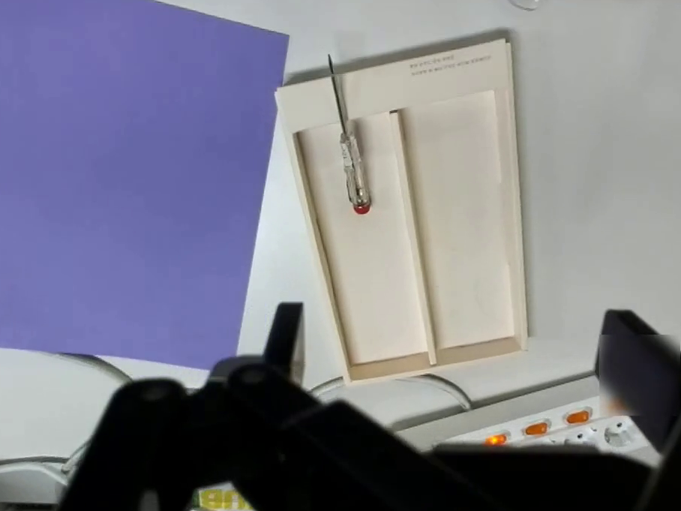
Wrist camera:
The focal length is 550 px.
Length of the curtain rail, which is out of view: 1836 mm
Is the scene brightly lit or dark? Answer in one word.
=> Bright
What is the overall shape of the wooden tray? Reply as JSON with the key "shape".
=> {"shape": "rectangular"}
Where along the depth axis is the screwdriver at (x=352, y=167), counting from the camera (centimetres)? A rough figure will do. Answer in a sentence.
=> The camera sees the screwdriver at (x=352, y=167) at a depth of 47 cm.
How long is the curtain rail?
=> The curtain rail is 1836 mm long.
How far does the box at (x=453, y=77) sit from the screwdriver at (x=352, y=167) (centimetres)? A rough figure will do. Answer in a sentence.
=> distance from the screwdriver at (x=352, y=167) to the box at (x=453, y=77) is roughly 11 cm
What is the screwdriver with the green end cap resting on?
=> Its end cap is red; it's on the wooden tray.
